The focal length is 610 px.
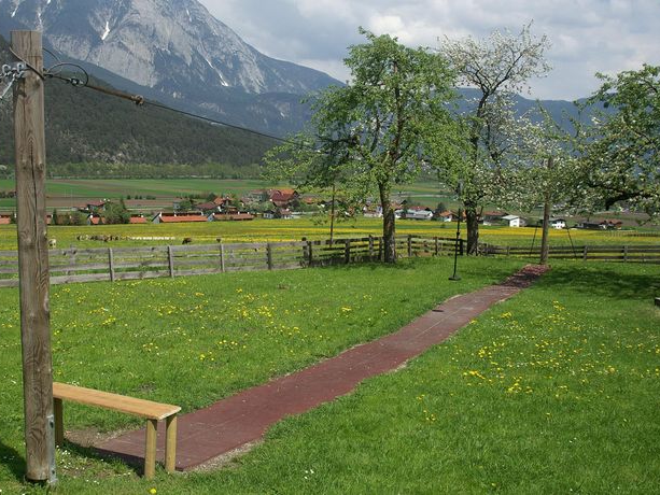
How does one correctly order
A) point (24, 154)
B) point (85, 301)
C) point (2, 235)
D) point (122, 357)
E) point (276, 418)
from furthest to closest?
point (2, 235) > point (85, 301) > point (122, 357) > point (276, 418) > point (24, 154)

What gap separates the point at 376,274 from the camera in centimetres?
2941

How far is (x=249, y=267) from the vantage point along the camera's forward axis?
30.8m

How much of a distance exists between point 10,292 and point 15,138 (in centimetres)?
1775

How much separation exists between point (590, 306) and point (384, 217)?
1372 cm

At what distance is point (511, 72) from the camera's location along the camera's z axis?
42.0 m

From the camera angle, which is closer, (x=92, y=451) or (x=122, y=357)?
(x=92, y=451)

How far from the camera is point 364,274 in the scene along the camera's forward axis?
29.3m

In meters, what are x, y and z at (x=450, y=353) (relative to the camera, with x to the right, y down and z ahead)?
(2.86, 2.52, 14.41)

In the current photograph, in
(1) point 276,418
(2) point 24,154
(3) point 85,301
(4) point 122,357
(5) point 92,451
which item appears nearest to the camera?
(2) point 24,154

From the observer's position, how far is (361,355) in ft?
47.3

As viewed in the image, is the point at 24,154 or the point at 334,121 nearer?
the point at 24,154

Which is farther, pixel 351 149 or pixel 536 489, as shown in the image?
pixel 351 149

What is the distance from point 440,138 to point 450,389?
840 inches

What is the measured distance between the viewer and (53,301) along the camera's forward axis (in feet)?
65.4

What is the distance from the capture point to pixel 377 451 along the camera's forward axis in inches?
338

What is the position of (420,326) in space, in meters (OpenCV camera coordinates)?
(2.66, 2.33, 17.88)

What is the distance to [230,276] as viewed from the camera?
92.2 ft

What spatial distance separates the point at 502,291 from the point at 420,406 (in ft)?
53.9

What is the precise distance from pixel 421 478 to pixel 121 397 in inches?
169

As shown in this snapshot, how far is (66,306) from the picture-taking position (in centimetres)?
1912

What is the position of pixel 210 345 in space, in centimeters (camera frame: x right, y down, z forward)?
(-281, 232, 1427)

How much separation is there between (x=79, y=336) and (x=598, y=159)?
2254 cm
